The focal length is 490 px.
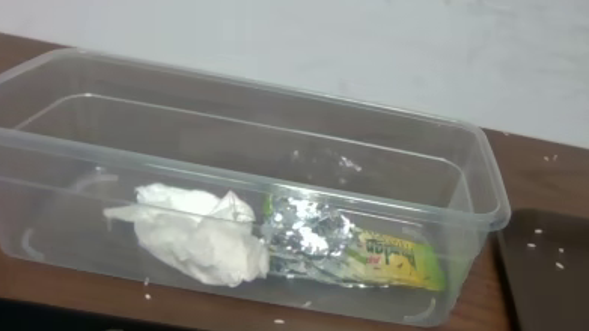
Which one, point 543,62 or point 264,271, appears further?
point 543,62

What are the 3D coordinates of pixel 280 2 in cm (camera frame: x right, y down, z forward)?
(-1.3, -19.0, 58.3)

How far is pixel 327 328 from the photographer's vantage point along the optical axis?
304mm

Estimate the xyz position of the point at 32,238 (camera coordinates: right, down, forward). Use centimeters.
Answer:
(-15.7, 4.5, 32.2)

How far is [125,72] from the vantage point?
0.392m

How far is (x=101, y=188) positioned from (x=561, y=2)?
50.3 centimetres

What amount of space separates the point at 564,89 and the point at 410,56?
0.193m

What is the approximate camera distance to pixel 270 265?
0.986 ft

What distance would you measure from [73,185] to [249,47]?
0.370 m

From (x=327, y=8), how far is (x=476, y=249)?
1.287 ft

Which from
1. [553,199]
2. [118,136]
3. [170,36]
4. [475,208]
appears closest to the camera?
[475,208]

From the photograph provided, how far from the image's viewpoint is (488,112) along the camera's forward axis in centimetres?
59.1

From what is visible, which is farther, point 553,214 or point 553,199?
point 553,199

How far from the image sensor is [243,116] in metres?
0.389

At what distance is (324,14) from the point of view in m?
0.579

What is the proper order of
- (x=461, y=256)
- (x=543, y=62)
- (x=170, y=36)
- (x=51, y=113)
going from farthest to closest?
(x=170, y=36) → (x=543, y=62) → (x=51, y=113) → (x=461, y=256)

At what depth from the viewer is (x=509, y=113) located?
0.585 m

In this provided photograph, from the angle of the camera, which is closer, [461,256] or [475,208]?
[461,256]

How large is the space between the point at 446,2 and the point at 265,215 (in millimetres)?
391

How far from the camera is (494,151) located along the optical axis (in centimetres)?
54.4

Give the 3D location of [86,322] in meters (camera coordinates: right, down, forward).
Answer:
(-0.099, 0.077, 0.251)

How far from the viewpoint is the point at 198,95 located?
39.0 centimetres

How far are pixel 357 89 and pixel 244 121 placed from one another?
26.0 cm
